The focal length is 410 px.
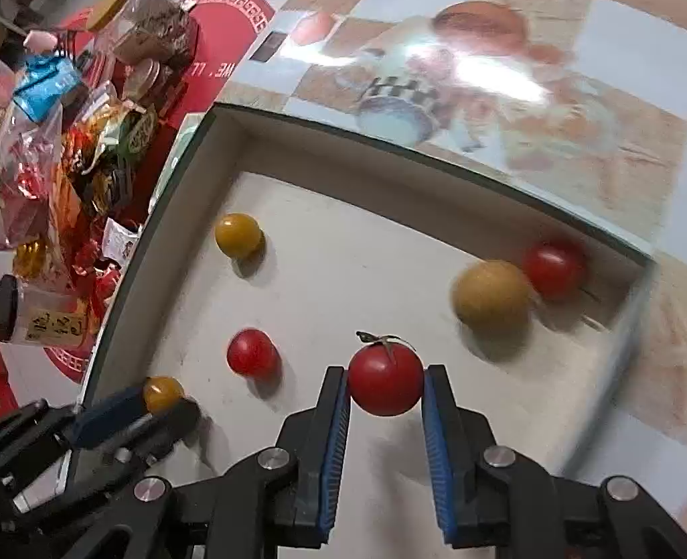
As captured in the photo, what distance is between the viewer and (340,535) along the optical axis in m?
0.16

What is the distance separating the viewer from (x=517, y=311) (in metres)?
0.13

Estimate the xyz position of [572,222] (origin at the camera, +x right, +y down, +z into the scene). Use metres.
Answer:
(0.073, -0.018, 0.116)

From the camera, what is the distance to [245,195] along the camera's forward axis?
0.699ft

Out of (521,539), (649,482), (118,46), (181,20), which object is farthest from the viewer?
(181,20)

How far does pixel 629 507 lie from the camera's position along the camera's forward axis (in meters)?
0.05

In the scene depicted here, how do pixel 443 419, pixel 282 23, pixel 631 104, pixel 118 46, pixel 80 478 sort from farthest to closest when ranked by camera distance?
pixel 118 46 > pixel 282 23 > pixel 80 478 > pixel 631 104 > pixel 443 419

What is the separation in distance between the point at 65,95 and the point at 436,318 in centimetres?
75.8

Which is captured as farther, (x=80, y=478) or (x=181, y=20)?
(x=181, y=20)

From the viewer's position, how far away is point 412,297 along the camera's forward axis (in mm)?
164

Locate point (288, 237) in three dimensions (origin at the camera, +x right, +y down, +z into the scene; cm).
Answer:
(-2.7, -2.0, 19.5)

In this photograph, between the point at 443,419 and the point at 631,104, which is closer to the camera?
the point at 443,419

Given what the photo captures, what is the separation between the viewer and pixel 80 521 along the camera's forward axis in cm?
10.9

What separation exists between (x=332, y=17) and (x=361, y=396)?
0.733 feet

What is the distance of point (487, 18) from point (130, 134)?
1.421 feet

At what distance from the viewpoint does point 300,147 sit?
7.73 inches

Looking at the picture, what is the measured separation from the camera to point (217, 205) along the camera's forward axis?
221mm

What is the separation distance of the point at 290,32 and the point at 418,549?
292mm

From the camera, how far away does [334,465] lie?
80 millimetres

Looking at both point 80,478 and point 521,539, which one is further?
point 80,478

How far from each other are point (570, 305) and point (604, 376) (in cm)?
4.0

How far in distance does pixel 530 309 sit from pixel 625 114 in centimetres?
9.9

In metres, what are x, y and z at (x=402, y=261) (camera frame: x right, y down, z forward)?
(0.024, -0.007, 0.169)
